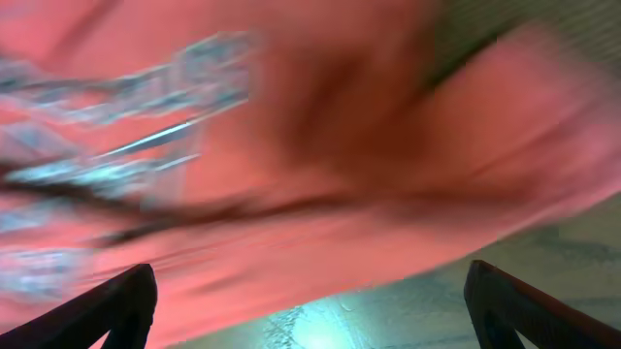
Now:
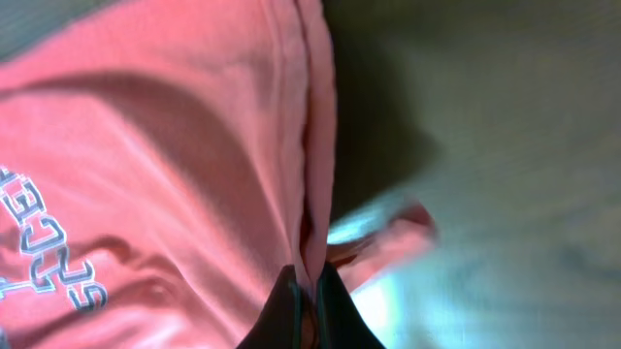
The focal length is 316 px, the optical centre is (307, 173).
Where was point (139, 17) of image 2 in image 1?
out of view
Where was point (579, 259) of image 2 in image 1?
[553, 232]
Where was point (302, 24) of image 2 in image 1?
out of view
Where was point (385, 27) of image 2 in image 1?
out of view
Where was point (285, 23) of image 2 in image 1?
out of view
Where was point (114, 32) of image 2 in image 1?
out of view
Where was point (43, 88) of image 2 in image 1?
out of view
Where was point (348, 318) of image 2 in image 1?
on the gripper
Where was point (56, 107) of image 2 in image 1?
out of view
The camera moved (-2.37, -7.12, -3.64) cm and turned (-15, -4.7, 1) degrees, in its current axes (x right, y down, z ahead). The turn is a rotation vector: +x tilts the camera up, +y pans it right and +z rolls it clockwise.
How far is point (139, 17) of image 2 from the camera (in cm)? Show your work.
In image 1: out of view, so can't triangulate
Depth by eye ~ 22.7 cm
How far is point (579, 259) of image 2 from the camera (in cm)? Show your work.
In image 1: (553, 232)
Lens distortion: small
With the camera's turn undone = (553, 232) rotated by (15, 4.7, -1) degrees = (594, 145)
Parallax in y = 145 - 259 = -114 px
Pixels from centre = 145 - 173 = -28 px
Depth = (focal length * move down - pixels from centre * move ahead) / parallax = (316 * (-7.12) - (-28) * (-3.64)) / (-114) = (-2249.92 - 101.92) / (-114) = -2351.84 / (-114) = 20.6 cm
